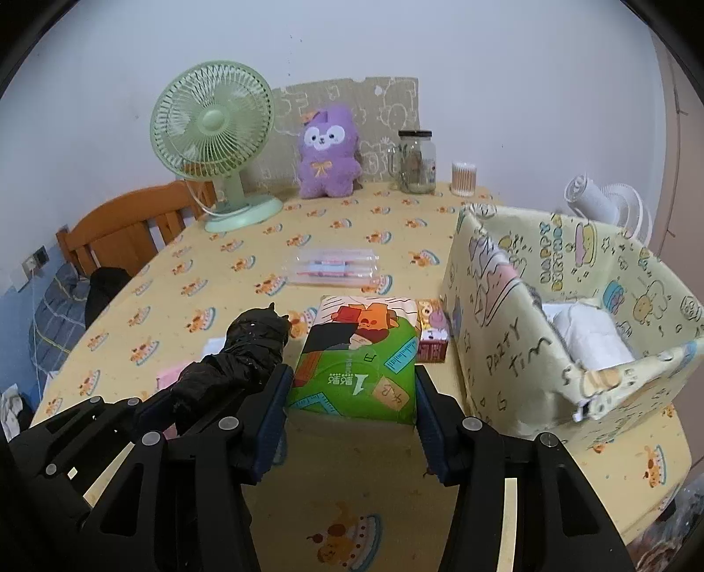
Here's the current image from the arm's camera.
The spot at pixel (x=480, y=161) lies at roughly 581mm from the camera.
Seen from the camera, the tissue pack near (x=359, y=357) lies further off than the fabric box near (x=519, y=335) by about 22mm.
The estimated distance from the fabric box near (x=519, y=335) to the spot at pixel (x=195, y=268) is 411mm.
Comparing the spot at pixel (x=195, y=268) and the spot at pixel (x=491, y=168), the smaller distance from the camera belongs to the spot at pixel (x=195, y=268).
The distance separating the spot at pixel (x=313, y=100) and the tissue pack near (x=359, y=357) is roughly 657mm.
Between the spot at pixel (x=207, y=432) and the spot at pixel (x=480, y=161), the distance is 762mm.
